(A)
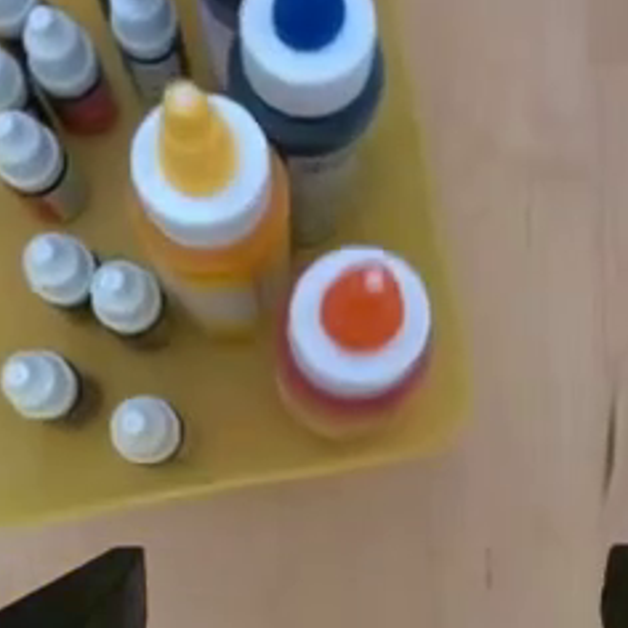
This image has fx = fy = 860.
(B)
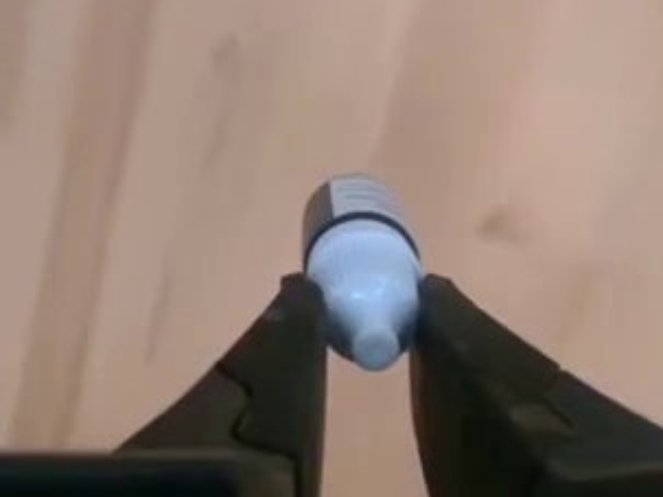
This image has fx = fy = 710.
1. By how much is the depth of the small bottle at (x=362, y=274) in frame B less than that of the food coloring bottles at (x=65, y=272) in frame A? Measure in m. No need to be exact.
0.12
